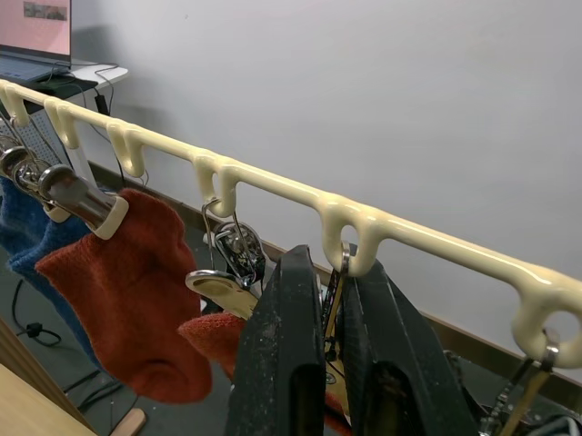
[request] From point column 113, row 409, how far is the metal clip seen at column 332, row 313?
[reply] Around 103.6 cm.
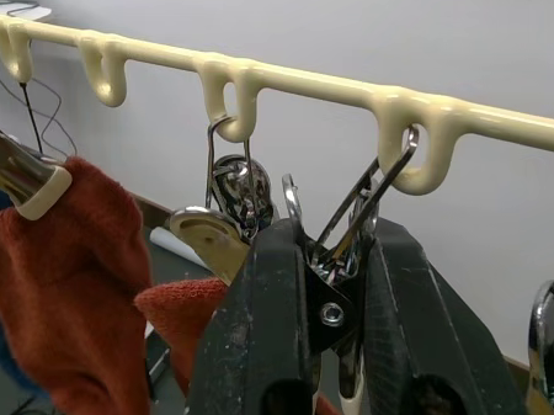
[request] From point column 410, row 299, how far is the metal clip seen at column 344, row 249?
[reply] Around 2.1 cm.
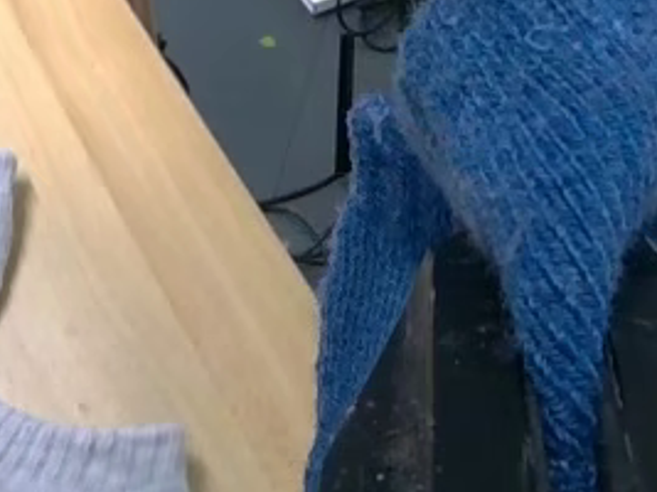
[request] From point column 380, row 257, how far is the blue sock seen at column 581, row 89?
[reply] Around 3.7 cm.
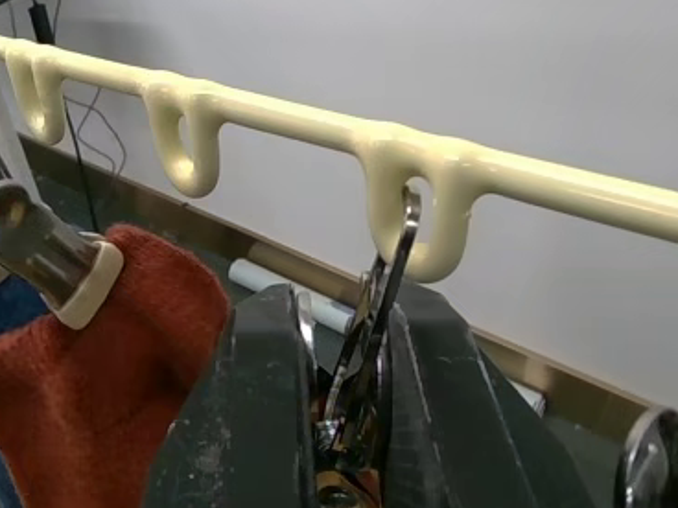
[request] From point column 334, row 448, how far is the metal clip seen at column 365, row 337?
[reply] Around 1.3 cm.
